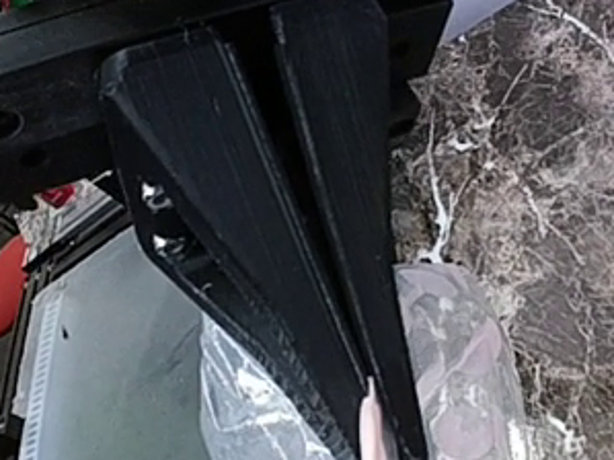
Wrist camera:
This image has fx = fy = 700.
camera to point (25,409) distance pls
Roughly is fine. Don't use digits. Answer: seven hundred sixty-four millimetres
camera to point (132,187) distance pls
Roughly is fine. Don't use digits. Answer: one hundred thirty-two millimetres
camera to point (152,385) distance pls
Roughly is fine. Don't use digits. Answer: six hundred thirty-one millimetres
